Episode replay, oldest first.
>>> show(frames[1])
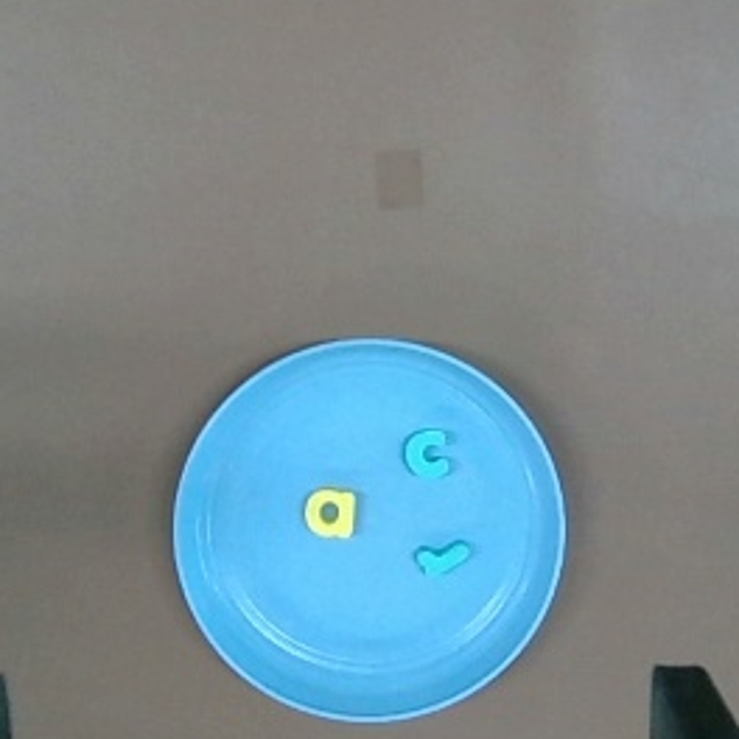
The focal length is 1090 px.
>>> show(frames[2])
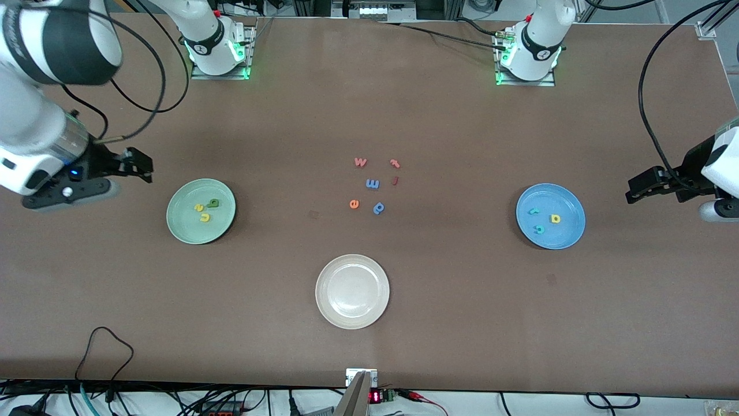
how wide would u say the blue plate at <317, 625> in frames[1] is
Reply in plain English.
It's about 20.2 cm across.
